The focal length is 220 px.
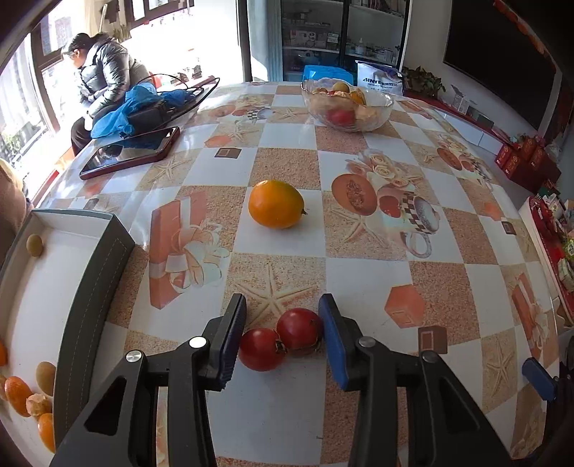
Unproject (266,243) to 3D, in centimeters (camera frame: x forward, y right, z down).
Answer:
(15.1, -1.1, -0.1)

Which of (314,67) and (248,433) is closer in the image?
(248,433)

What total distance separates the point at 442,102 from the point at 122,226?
7.715ft

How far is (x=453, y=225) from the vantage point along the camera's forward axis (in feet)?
0.536

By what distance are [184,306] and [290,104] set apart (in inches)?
12.50

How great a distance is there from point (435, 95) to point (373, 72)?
842mm

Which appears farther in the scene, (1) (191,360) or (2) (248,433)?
(2) (248,433)

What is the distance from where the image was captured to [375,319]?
4.76 inches

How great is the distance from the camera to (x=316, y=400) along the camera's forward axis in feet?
0.314

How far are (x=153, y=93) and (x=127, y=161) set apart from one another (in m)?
0.157

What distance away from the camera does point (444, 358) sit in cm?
10.2

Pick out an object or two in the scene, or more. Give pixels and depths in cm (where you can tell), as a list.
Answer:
- grey tray (90, 287)
- orange fruit (276, 204): 13.7 cm
- red case (131, 153): 22.0 cm

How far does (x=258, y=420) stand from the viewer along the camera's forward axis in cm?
8.9

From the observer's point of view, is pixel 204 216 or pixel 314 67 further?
pixel 314 67

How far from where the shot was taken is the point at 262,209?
0.457 feet

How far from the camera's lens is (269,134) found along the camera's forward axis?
9.29 inches

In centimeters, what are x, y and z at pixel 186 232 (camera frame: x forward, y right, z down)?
(15.5, -7.2, -0.9)

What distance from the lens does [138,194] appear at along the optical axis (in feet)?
0.602
